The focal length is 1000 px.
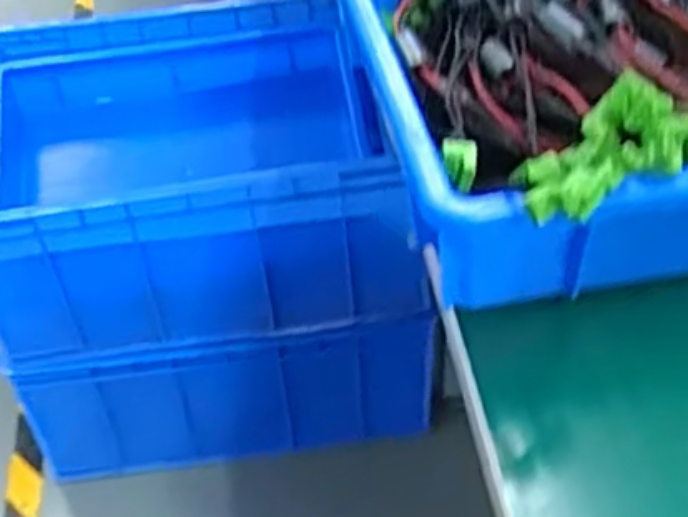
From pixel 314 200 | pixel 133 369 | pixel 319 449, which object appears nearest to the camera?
pixel 314 200

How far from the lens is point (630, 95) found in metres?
0.439

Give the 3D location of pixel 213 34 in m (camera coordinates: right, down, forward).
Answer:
(-0.161, -0.275, 1.240)

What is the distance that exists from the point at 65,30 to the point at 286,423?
57.4 centimetres

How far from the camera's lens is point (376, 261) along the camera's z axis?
1.128m

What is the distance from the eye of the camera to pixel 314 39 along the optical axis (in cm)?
125.4

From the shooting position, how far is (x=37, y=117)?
1.221 meters

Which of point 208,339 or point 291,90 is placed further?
point 291,90

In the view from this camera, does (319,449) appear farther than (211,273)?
Yes

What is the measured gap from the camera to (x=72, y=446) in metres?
1.300

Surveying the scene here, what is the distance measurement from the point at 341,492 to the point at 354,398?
12.0 cm

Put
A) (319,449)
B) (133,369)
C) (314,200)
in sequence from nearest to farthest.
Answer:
1. (314,200)
2. (133,369)
3. (319,449)

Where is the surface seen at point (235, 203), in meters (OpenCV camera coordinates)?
(-0.113, -0.057, 1.043)

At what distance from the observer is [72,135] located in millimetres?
1242

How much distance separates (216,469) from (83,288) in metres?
0.339

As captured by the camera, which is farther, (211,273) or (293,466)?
(293,466)

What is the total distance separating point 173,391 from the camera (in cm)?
126.0

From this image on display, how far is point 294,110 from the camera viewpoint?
130.7 centimetres

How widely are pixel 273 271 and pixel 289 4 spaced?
1.401 ft

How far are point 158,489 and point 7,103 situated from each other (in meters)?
0.518

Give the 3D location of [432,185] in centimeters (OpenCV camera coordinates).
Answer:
(4.0, -3.3, 45.0)

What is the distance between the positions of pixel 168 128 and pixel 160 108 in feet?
0.088

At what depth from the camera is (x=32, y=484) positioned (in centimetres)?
129.0
